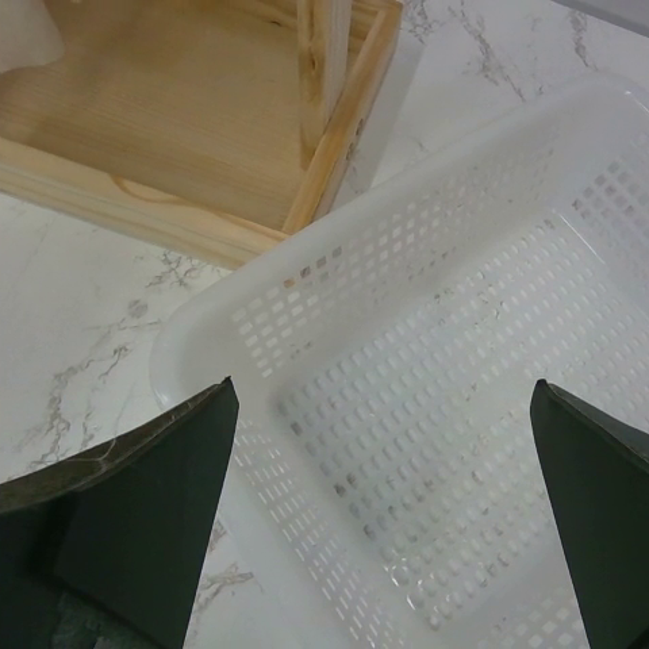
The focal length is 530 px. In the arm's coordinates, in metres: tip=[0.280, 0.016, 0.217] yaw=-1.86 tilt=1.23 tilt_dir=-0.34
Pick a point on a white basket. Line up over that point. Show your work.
White basket: at (578, 246)
Going straight down, the gripper lands at: (339, 469)
Offset right in the image: about 0.182 m
Offset up in the image: about 0.171 m
Image right, in the arm's axes = (cos(yaw), sin(yaw)) = (cos(-1.86), sin(-1.86)) = (-0.285, -0.958)
Image up, in the arm's axes = (-sin(yaw), cos(yaw)) = (0.958, -0.285)
Move = offset right * image right + offset up * image up = 0.182 * (-0.285, -0.958) + 0.171 * (0.958, -0.285) = (0.112, -0.223) m
Target = tip + move = (0.280, 0.016) + (0.112, -0.223) = (0.392, -0.207) m
Distance to move = sqrt(0.112^2 + (-0.223)^2) = 0.250 m
Lined up before the move (within 0.02 m)? 0.250 >= 0.02, so no
